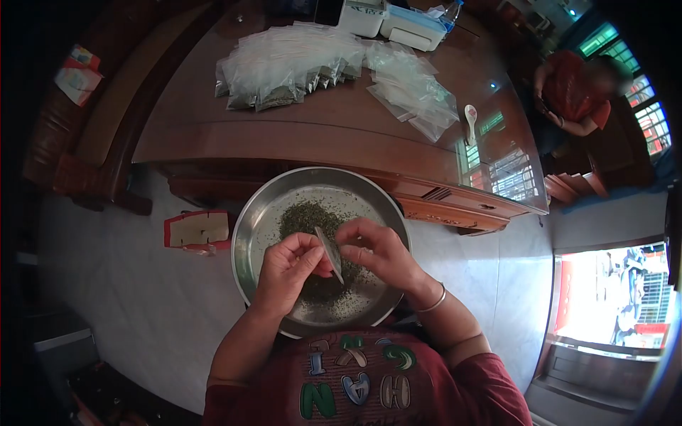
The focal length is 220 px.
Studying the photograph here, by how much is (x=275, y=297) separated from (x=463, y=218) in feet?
2.324

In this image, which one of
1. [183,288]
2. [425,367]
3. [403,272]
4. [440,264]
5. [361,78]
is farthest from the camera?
[440,264]

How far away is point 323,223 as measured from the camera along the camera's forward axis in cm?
42.9

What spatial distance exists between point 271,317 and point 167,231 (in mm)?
631

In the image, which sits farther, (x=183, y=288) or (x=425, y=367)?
(x=183, y=288)

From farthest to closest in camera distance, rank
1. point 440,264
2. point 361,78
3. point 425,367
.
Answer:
1. point 440,264
2. point 361,78
3. point 425,367

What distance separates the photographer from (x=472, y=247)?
103.6cm

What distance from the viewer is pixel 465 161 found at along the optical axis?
315.1 centimetres

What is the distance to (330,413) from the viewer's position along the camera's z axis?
0.174 metres

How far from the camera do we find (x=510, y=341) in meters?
1.048

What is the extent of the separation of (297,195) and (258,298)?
263mm

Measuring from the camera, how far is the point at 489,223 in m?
0.748

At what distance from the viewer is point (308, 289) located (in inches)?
15.17

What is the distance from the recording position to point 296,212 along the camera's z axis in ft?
1.415

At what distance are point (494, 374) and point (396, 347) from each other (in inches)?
5.51

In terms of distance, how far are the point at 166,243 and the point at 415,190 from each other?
0.851 meters

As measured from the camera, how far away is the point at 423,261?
3.243ft

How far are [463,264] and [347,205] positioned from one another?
847 millimetres

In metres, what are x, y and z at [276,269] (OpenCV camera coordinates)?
(-0.084, 0.039, 0.233)

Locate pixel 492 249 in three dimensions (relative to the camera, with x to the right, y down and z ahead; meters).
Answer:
(0.834, 0.087, 1.080)

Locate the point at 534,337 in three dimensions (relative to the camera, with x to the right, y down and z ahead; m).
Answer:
(1.476, 0.823, 1.122)

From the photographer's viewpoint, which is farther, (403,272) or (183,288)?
(183,288)

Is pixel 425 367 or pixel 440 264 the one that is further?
pixel 440 264
